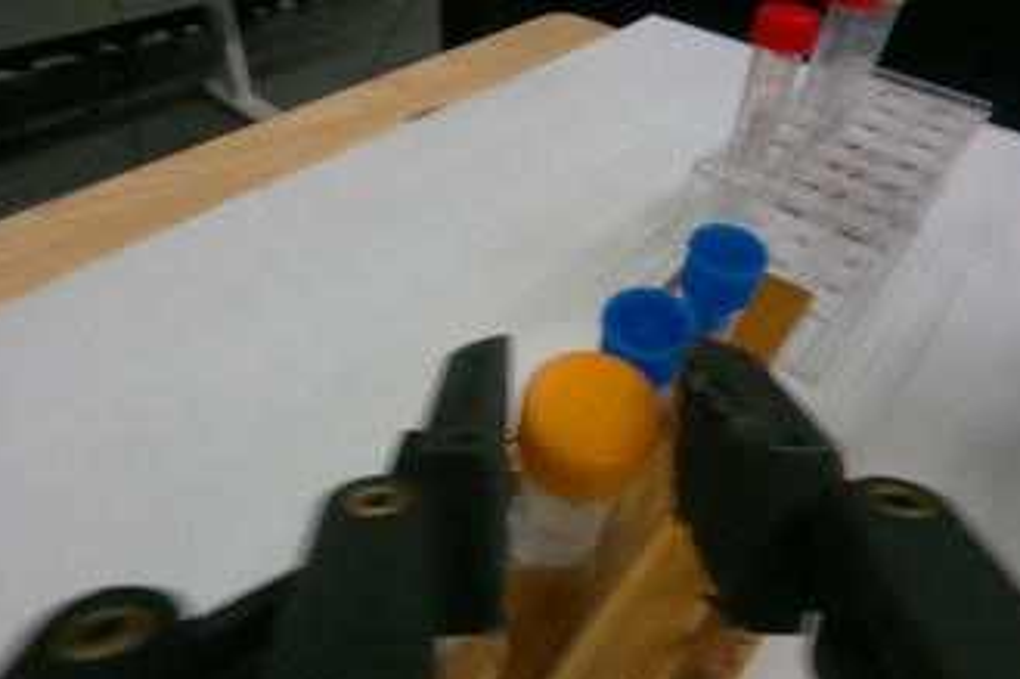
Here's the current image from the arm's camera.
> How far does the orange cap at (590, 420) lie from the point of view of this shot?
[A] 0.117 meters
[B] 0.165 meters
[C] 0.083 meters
C
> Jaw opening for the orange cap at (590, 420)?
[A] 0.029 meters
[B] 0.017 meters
B
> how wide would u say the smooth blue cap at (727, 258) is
0.014 meters
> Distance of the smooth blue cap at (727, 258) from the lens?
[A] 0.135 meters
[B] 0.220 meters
A
